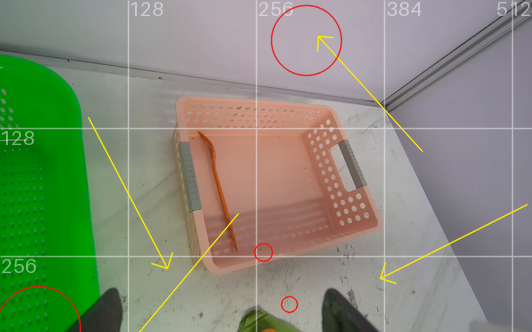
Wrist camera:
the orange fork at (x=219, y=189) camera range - 37.1 centimetres
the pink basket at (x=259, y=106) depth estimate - 38.6 centimetres
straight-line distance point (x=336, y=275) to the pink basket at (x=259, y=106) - 28.9 centimetres
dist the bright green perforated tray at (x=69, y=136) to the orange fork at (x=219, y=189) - 20.6 centimetres
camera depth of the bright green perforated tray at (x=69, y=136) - 21.8 centimetres
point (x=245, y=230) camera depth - 37.6 centimetres
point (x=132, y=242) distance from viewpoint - 28.7 centimetres
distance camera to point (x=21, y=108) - 23.1 centimetres
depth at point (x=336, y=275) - 44.0 centimetres
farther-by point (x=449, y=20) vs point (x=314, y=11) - 14.1 centimetres
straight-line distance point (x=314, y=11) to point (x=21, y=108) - 43.6 centimetres
